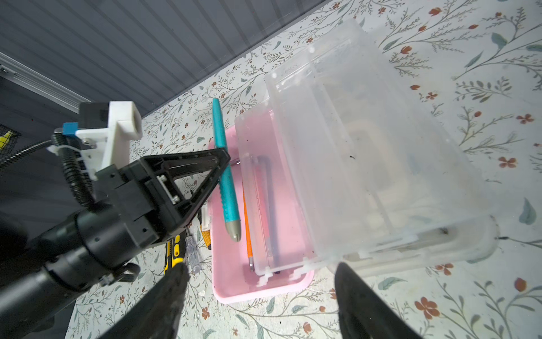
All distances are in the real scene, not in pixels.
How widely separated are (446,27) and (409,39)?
46mm

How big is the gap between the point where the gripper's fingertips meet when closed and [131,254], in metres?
0.129

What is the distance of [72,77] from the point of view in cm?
64.9

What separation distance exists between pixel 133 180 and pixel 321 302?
270 millimetres

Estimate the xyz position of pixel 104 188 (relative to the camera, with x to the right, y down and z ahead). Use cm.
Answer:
(-11.3, 1.6, 13.8)

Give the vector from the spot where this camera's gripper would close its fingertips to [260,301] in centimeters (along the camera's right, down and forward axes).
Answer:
(0.0, 15.1, 20.7)

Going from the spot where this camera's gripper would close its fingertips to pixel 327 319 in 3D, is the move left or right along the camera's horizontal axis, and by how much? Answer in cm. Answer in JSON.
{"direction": "right", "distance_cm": 8.9}

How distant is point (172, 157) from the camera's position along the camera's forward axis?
18.0 cm

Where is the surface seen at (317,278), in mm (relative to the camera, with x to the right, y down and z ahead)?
(80, 152, 272)

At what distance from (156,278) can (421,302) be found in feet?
1.584

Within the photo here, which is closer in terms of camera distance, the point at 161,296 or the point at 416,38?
the point at 161,296

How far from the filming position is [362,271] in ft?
0.810

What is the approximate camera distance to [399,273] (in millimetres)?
230

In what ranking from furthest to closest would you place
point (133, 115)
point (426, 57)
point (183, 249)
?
point (183, 249), point (426, 57), point (133, 115)

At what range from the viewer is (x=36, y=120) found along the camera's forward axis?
0.625m

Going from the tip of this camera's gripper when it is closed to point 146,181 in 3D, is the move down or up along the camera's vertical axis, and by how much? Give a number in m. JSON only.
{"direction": "up", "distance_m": 0.038}

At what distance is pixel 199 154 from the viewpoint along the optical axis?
7.72 inches

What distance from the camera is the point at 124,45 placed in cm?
56.6

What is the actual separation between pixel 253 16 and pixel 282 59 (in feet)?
0.527

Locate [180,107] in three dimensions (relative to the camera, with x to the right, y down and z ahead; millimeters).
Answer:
(-274, -185, 646)

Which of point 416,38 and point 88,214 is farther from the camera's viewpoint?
point 416,38

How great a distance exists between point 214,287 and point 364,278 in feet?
0.666

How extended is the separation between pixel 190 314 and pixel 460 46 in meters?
0.609

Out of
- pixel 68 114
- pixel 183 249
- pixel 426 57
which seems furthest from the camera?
pixel 68 114

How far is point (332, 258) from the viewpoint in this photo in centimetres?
17.9

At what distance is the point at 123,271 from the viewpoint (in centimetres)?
16.8
